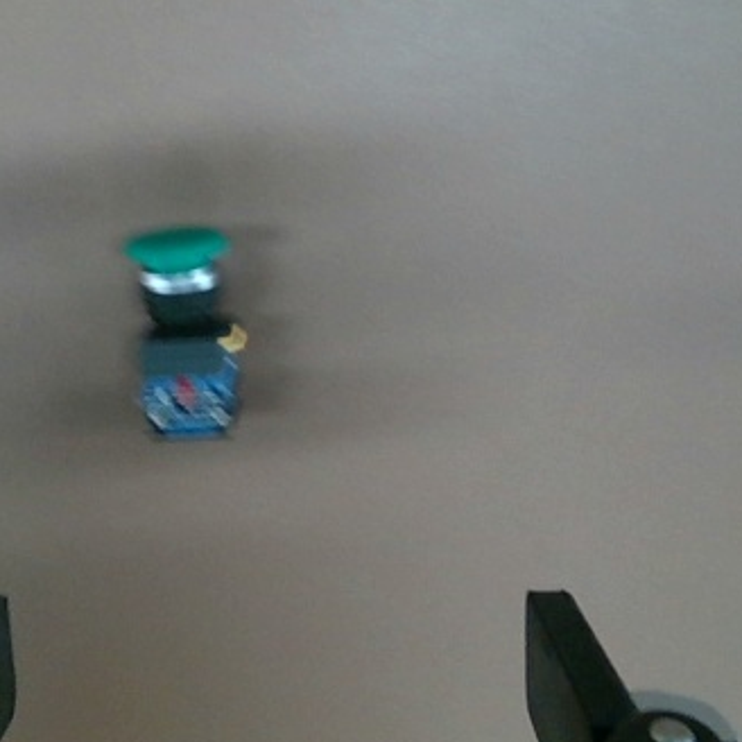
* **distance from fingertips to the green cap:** 193mm
